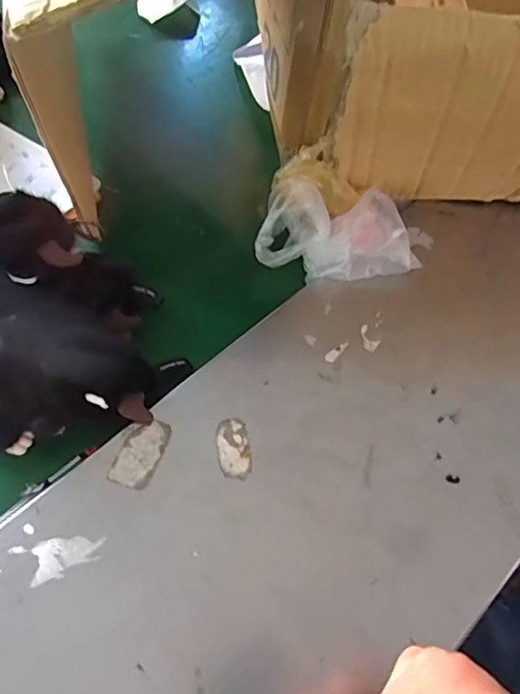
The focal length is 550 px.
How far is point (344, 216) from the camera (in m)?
0.422
